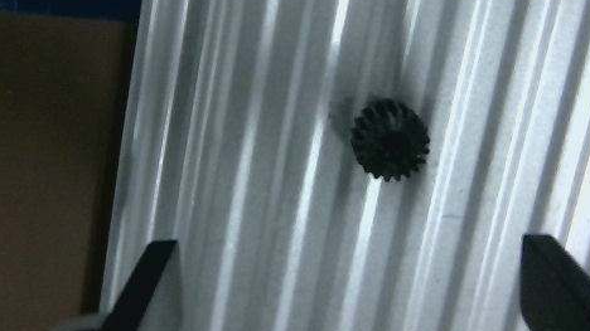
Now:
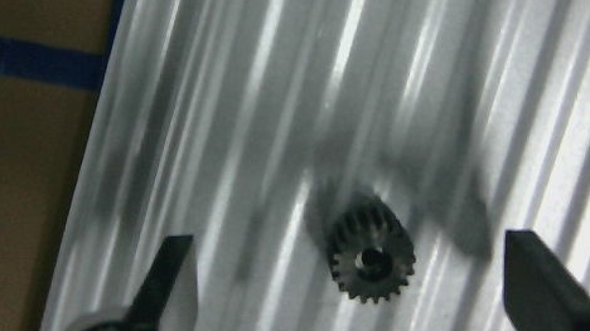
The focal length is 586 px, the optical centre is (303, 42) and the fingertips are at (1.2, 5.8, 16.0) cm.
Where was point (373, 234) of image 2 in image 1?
[390, 121]
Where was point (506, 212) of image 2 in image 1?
[508, 94]
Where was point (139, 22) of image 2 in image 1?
out of view
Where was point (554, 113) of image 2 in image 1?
[544, 3]
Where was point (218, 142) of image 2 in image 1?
[247, 56]
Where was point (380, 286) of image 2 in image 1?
[400, 165]
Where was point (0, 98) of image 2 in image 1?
[50, 37]
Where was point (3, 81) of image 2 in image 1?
[50, 21]
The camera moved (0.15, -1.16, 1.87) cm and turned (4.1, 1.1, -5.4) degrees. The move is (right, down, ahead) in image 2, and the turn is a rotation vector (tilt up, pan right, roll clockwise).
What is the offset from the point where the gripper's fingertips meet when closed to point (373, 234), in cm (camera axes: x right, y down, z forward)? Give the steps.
In image 1: (390, 121)
Lens distortion: small
Without the rotation = (390, 121) rotated by (-4.1, -1.1, 5.4) degrees = (370, 171)
Disparity in y = 171 - 234 = -63 px
Pixels from centre = 171 - 42 = 129 px
Depth = (focal length * move down - pixels from centre * move ahead) / disparity = (586 * (-1.16) - 129 * 1.87) / (-63) = (-679.76 - 241.23) / (-63) = -920.99 / (-63) = 14.6 cm
Right of the camera = (x - centre x) * depth / focal length = (373 - 303) * 14.6 / 586 = 1.7 cm
Down from the camera = (y - centre y) * depth / focal length = (234 - 42) * 14.6 / 586 = 4.8 cm
From the fingertips = (right, down, depth) - fingertips = (1.7, 4.8, 14.6) - (1.2, 5.8, 16.0) = (0.5, -1.0, -1.4) cm
Between the fingers? maybe
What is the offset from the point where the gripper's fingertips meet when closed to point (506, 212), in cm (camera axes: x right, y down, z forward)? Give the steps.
In image 1: (508, 94)
Lens distortion: small
Without the rotation = (508, 94) rotated by (-4.1, -1.1, 5.4) degrees = (490, 155)
Disparity in y = 155 - 212 = -57 px
Pixels from centre = 155 - 42 = 113 px
Depth = (focal length * move down - pixels from centre * move ahead) / disparity = (586 * (-1.16) - 113 * 1.87) / (-57) = (-679.76 - 211.31) / (-57) = -891.07 / (-57) = 15.6 cm
Right of the camera = (x - centre x) * depth / focal length = (506 - 303) * 15.6 / 586 = 5.4 cm
Down from the camera = (y - centre y) * depth / focal length = (212 - 42) * 15.6 / 586 = 4.5 cm
From the fingertips = (right, down, depth) - fingertips = (5.4, 4.5, 15.6) - (1.2, 5.8, 16.0) = (4.2, -1.3, -0.4) cm
Between the fingers? maybe
